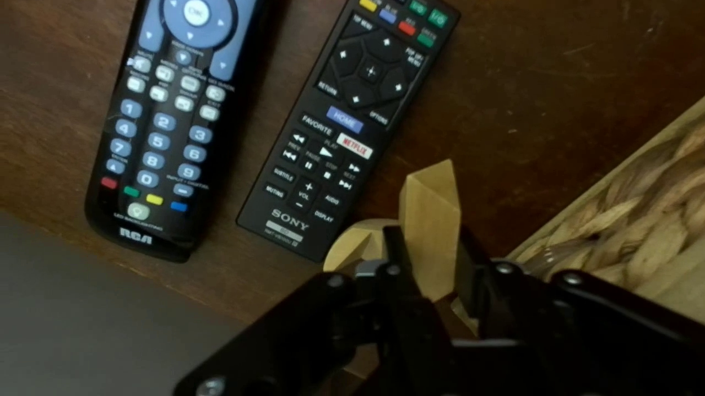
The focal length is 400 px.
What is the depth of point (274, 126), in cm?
19.2
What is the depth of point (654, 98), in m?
0.198
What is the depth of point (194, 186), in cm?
17.4
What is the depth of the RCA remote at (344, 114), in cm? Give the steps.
True size: about 4.4 cm
Edge pixels: (302, 91), (389, 140)
Size in pixels = sqrt((389 - 302)^2 + (140 - 91)^2) = 100 px
Depth = focal length * true size / size in pixels = 400 * 4.4 / 100 = 17.6 cm
